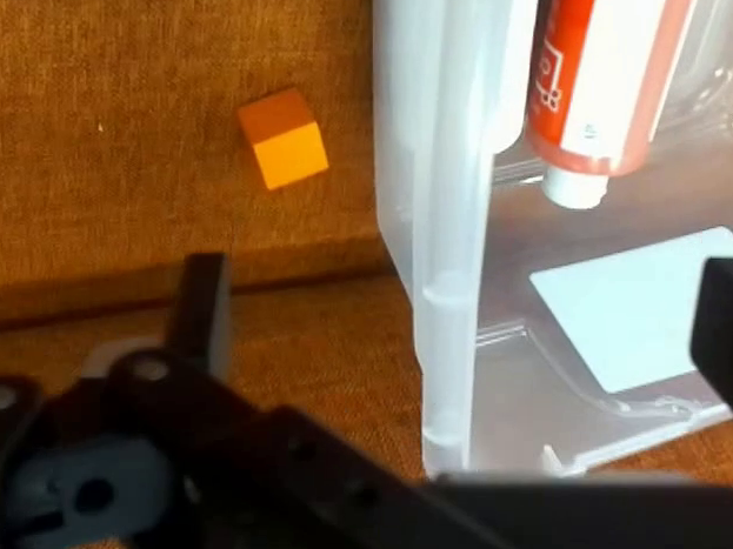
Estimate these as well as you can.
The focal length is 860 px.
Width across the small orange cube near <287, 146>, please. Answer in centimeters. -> 2.8
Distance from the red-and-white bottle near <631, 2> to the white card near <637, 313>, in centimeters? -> 14.2
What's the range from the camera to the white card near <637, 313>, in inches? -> 14.7
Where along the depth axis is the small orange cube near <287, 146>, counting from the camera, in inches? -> 13.6
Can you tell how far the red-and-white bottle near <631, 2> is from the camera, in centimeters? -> 30.2
